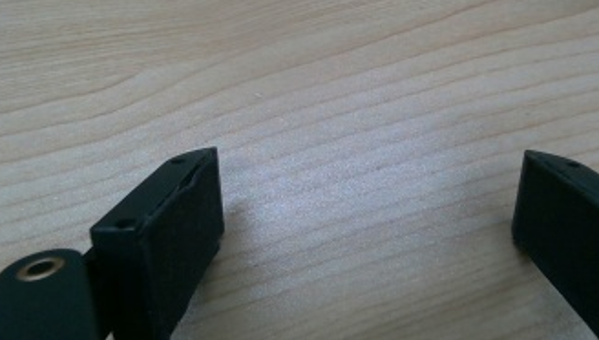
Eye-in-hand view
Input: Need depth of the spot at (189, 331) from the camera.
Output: 95 millimetres
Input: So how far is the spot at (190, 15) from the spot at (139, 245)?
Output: 102 millimetres
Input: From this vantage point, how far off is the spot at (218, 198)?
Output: 89 millimetres
